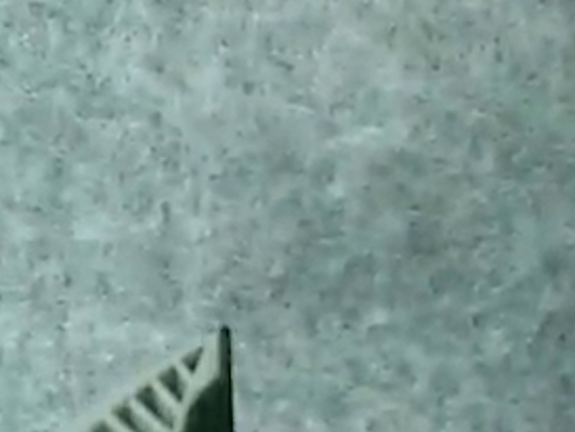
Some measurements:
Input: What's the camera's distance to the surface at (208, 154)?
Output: 6.3 inches
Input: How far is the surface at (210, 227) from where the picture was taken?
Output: 6.3 inches
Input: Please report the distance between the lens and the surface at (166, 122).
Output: 6.3 inches
